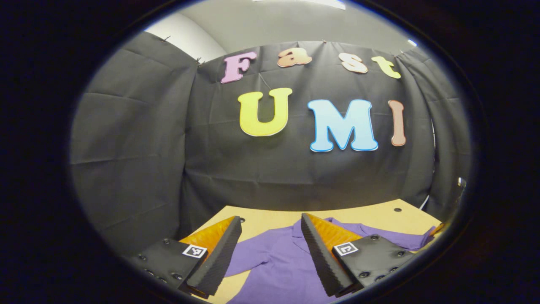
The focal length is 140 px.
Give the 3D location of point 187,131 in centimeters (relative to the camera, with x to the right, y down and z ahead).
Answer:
(-74.4, -24.8, 103.6)

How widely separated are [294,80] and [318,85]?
6.95 inches

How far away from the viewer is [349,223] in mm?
472

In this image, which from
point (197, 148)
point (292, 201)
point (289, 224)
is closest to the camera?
point (289, 224)

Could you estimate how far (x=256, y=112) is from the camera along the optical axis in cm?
84.1

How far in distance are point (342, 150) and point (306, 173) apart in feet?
0.821

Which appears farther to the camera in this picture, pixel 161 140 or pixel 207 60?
pixel 207 60

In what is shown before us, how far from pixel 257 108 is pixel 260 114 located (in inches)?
2.04

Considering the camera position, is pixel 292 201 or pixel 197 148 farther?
pixel 197 148

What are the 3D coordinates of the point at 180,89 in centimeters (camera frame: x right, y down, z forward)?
(-88.1, -73.1, 95.7)

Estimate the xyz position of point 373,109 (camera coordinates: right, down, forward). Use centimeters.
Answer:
(65.2, -33.0, 61.6)

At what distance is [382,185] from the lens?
0.608m

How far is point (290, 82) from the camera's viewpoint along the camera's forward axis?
80.3cm

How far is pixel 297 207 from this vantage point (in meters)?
0.732

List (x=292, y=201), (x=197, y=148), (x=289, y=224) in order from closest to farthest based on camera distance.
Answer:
(x=289, y=224)
(x=292, y=201)
(x=197, y=148)

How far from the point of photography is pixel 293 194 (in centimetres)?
73.5

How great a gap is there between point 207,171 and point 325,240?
97.3 centimetres

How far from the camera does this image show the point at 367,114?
0.623m

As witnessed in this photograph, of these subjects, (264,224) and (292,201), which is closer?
(264,224)

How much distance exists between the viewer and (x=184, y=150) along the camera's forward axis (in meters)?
1.037

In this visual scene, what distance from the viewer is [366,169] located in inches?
24.81

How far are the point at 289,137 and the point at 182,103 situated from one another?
1.089 metres

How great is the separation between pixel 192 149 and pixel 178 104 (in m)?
0.534
